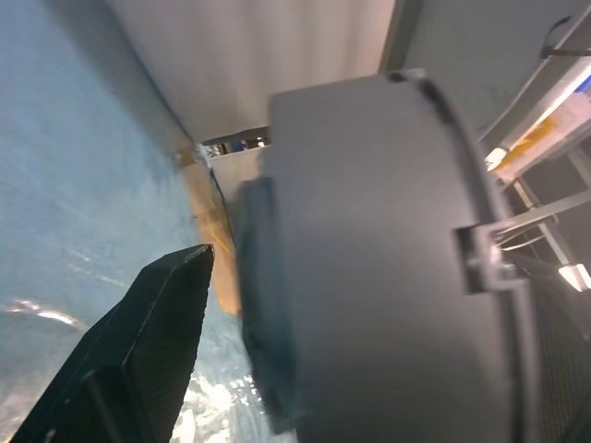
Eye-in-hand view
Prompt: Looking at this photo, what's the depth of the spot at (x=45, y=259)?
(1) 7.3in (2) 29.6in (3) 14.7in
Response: 1

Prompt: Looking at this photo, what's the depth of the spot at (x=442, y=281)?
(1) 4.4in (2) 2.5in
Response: 2

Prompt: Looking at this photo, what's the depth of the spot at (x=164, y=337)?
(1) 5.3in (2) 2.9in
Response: 2

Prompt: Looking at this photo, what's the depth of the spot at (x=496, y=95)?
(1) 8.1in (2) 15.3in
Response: 2

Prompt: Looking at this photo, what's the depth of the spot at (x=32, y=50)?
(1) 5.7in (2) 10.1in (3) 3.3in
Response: 2

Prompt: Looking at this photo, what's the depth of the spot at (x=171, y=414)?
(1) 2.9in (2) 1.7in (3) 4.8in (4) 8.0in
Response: 1

